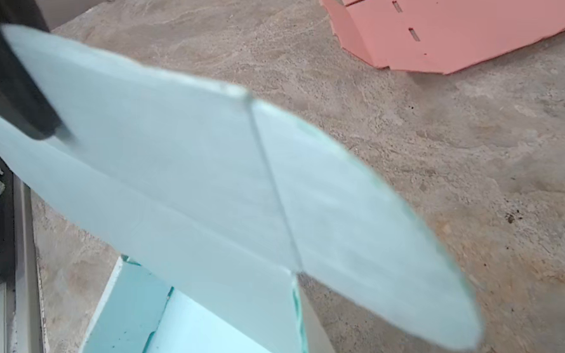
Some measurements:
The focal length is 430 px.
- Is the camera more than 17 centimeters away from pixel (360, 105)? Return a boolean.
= true
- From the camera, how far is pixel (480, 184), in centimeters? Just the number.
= 28.9
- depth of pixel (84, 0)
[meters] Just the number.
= 0.633
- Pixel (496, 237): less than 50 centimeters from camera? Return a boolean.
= true
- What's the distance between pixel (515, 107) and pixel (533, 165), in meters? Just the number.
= 0.051
